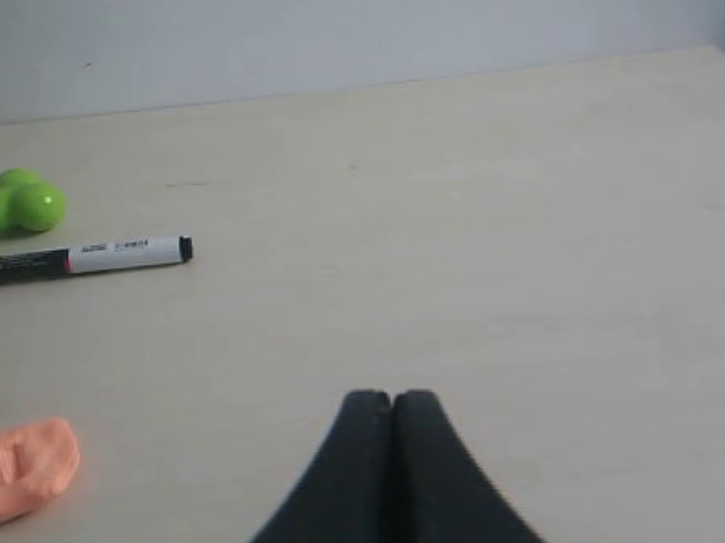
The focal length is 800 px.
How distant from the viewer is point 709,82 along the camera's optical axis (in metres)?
0.660

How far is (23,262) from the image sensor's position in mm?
475

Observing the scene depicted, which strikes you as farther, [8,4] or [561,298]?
[8,4]

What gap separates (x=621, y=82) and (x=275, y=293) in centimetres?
38.4

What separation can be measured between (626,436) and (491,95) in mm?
377

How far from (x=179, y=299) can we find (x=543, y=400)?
208 mm

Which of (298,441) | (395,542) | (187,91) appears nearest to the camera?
(395,542)

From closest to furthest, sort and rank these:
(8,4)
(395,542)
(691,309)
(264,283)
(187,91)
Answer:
(395,542) < (691,309) < (264,283) < (8,4) < (187,91)

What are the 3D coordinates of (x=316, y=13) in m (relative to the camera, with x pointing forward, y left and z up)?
(0.649, 0.038, 0.211)

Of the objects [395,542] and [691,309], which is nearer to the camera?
[395,542]

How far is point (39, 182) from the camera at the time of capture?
52.8 cm

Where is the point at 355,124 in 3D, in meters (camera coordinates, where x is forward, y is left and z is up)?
(0.633, 0.006, 0.117)

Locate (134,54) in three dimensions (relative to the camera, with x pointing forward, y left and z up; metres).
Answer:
(0.651, 0.186, 0.177)

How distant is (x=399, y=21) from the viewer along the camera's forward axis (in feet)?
2.171

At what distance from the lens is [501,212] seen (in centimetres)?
51.2

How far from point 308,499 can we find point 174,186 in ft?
1.649

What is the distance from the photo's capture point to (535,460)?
1.137 feet

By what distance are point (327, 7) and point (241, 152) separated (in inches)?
5.76

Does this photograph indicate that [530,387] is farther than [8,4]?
No

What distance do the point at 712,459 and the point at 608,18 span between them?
1.513 ft

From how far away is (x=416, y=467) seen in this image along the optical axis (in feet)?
0.309

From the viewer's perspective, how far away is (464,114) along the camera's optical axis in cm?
63.5

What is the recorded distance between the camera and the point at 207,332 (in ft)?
1.415
